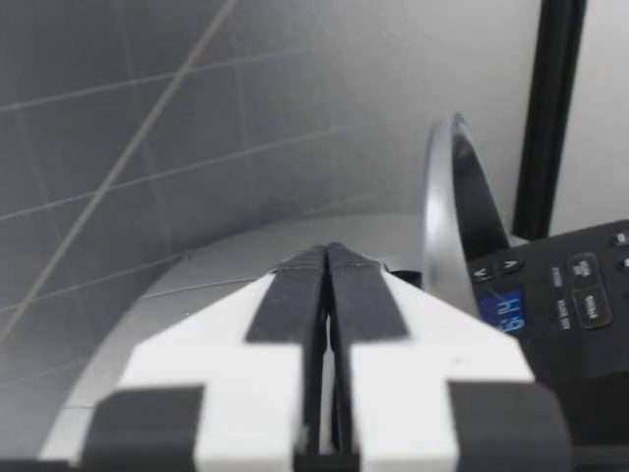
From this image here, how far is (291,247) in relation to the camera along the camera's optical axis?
310 millimetres

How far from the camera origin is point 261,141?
0.331 metres

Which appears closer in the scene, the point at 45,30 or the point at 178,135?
the point at 45,30

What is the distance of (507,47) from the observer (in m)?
0.379

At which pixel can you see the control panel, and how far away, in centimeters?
(570, 324), 20.2 centimeters

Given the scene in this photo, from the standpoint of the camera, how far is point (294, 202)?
360mm

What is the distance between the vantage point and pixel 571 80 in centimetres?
39.3

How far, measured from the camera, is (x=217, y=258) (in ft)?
1.011

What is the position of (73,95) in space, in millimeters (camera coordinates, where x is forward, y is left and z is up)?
(272, 113, 59)

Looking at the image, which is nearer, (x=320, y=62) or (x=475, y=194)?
(x=475, y=194)

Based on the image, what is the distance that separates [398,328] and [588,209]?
44.2 centimetres

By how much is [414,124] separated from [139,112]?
0.162 m

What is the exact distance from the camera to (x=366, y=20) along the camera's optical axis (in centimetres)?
32.7

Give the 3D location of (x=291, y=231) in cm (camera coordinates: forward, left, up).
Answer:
(32.9, 2.2, 0.1)

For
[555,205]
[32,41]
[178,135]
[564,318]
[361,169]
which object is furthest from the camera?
[555,205]

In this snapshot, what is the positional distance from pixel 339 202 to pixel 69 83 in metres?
0.165

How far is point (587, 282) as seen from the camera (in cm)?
21.2

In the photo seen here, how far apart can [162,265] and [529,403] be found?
299 mm
